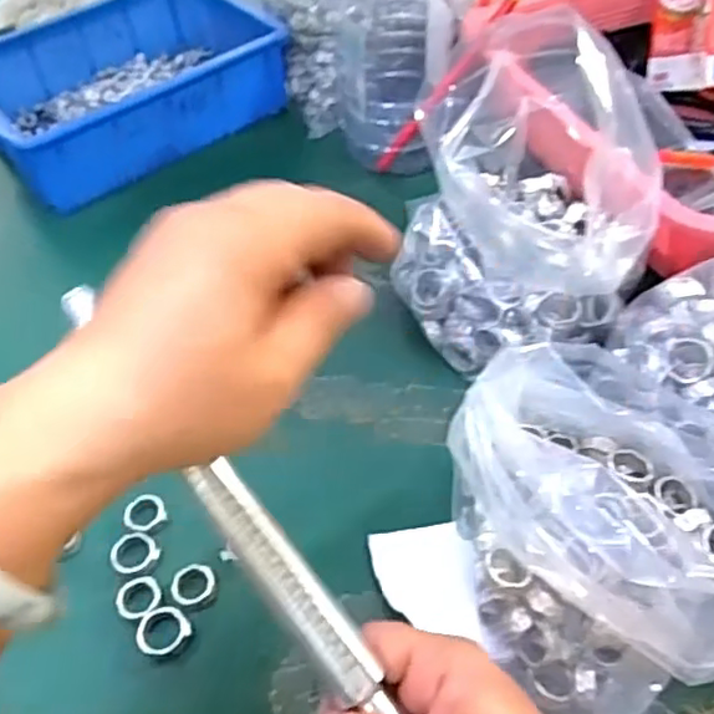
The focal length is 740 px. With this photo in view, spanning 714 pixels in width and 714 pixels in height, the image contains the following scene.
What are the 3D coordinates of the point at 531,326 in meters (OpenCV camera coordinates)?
(0.100, -0.017, 0.423)

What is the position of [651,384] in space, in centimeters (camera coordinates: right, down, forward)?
(14.7, 1.4, 37.1)

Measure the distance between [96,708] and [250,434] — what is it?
203mm

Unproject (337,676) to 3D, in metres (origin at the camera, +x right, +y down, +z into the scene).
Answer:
(-0.007, 0.117, 0.272)

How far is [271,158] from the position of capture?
64.7cm

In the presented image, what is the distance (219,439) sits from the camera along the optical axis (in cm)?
21.6

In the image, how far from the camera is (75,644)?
354 millimetres

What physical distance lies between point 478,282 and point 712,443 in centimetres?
15.0

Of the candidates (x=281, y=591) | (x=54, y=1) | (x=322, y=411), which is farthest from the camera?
(x=54, y=1)

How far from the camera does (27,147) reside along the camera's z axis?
1.742 feet

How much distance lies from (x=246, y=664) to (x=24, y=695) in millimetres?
102

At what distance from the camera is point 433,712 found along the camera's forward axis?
27.4 centimetres

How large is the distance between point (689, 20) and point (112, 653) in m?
0.581

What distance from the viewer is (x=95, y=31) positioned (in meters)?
0.665

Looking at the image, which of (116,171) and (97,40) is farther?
(97,40)

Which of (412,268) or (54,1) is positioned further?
(54,1)

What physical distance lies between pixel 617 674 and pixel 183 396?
0.233 metres

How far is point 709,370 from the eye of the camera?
0.356 meters

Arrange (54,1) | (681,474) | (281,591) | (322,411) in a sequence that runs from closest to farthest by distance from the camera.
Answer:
1. (281,591)
2. (681,474)
3. (322,411)
4. (54,1)

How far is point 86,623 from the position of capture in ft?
1.176

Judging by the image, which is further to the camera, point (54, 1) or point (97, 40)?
point (54, 1)

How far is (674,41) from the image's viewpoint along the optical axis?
57.5 cm

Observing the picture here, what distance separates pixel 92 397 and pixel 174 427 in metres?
0.023
